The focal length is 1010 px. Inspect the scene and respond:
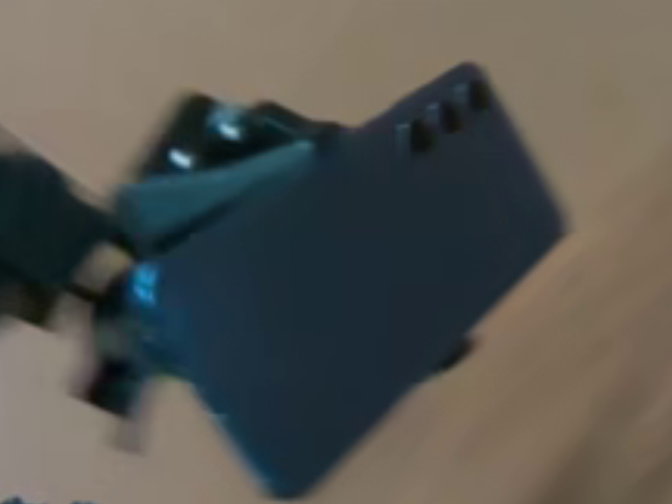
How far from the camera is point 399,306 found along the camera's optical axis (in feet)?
1.051

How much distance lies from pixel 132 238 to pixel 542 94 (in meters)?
0.463

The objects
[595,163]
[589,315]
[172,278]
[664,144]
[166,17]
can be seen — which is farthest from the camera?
[166,17]

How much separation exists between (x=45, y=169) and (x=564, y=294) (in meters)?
0.435

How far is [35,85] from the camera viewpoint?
1052 mm

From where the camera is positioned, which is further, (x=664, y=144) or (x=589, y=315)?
(x=664, y=144)

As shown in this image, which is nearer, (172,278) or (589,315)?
(172,278)

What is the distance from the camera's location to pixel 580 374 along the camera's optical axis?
0.642 meters

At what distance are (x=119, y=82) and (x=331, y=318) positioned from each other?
0.728 m

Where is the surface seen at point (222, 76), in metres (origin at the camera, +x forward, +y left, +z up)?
(0.911, 0.092, 0.153)

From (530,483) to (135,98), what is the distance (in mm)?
558

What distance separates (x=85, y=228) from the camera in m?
0.436

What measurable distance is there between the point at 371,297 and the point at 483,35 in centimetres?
47.3

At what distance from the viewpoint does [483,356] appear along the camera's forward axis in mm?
858

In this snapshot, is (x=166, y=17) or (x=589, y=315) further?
(x=166, y=17)

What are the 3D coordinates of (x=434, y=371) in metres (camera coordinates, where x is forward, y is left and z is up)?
(0.325, -0.032, -0.038)

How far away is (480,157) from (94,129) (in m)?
0.761

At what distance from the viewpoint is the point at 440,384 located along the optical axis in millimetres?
925

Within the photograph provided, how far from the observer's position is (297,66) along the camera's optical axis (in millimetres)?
860

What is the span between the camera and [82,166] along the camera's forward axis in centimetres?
111.6

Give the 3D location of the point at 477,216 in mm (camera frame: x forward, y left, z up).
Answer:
(348, -50, 12)

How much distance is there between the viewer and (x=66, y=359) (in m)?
1.143

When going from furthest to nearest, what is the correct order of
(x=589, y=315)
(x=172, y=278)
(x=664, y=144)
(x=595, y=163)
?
(x=595, y=163), (x=664, y=144), (x=589, y=315), (x=172, y=278)
